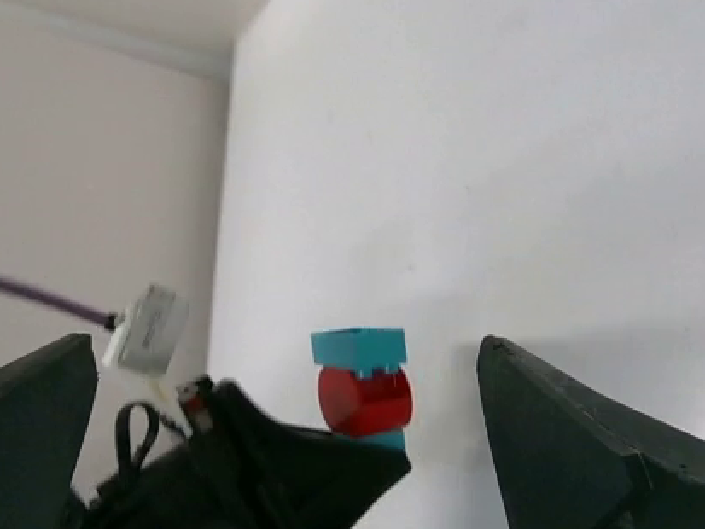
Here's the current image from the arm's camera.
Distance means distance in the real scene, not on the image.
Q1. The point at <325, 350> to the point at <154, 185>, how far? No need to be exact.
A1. 63 cm

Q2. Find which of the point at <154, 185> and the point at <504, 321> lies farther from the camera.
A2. the point at <154, 185>

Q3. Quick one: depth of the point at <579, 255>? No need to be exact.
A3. 37 cm

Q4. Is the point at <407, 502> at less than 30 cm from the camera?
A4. no

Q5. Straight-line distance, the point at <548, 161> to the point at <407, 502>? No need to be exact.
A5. 24 cm

